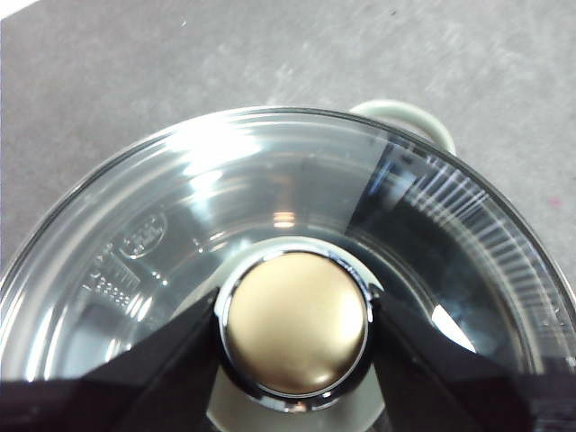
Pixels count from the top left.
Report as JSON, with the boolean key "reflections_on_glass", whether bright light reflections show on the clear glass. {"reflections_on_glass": true}
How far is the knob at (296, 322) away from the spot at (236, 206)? 13.0 centimetres
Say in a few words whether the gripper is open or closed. Closed around the knob
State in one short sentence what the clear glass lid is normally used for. It is used to cover a pot or pan while cooking.
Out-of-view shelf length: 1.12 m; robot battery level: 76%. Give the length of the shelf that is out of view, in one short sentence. The shelf is 1.12 m long.
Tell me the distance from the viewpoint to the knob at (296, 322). 10.3 centimetres
